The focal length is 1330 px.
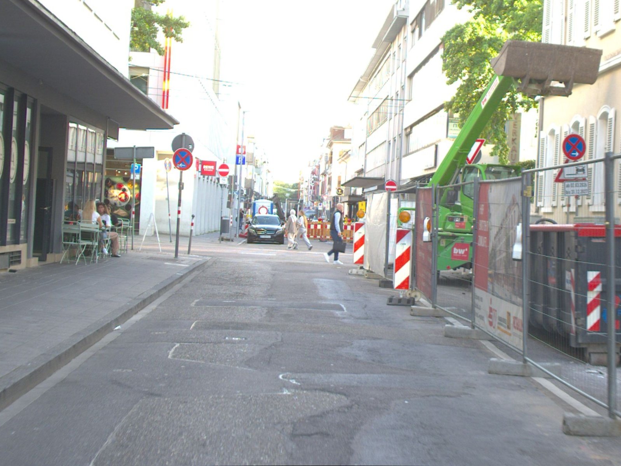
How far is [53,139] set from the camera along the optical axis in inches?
1112

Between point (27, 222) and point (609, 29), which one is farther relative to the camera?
point (609, 29)

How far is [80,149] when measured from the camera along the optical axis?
1118 inches

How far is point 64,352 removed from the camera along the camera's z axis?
42.7 ft

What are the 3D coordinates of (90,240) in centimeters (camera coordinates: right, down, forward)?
(-485, 17, 2933)

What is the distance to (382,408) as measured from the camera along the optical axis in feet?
34.9

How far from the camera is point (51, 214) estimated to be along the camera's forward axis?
91.0 feet

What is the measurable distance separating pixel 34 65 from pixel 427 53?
53.2 metres

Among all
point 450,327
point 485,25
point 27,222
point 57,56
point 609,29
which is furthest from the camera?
point 485,25

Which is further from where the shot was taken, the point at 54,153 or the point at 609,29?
the point at 609,29

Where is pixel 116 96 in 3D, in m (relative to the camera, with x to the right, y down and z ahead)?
(-4.02, -2.80, 27.52)

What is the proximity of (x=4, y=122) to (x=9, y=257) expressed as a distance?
93.8 inches

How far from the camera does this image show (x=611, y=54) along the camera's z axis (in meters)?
28.3

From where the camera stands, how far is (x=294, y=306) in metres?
20.4

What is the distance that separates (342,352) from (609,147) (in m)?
16.8

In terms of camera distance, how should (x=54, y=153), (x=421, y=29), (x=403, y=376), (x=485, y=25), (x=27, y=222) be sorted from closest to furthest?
(x=403, y=376)
(x=27, y=222)
(x=54, y=153)
(x=485, y=25)
(x=421, y=29)

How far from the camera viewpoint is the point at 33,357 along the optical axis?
40.8 ft

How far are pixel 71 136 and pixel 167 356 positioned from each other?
15.5m

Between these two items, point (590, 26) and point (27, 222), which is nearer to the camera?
point (27, 222)

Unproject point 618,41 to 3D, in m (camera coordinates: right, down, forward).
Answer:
(6.75, -4.16, 29.09)

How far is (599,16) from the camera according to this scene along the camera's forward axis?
31090 mm

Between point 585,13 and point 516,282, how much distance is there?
19.7 meters

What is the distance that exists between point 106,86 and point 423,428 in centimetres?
1685
